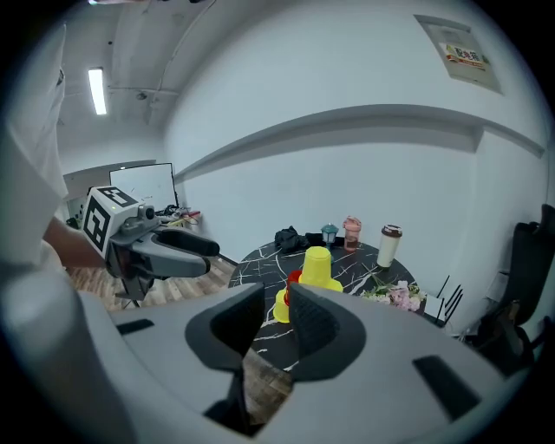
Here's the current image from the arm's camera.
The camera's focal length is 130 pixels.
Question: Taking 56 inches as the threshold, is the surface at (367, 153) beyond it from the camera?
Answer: No

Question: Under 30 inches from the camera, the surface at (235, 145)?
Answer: No

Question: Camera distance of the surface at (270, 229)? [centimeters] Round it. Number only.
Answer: 121

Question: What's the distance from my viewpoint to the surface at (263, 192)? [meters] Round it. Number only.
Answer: 1.15

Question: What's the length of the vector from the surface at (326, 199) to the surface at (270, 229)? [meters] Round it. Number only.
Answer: 0.58

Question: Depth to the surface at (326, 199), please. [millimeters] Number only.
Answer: 844

